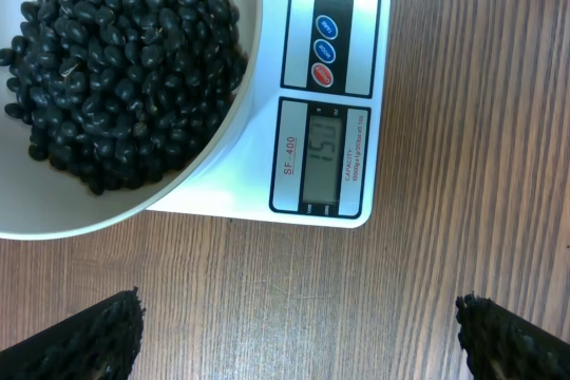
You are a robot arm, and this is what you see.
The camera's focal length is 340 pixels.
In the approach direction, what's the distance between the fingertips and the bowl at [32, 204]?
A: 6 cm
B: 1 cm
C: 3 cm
A
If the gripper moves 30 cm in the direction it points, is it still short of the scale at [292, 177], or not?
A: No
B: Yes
A
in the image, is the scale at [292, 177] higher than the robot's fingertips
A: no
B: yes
B
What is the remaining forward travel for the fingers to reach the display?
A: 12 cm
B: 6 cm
A
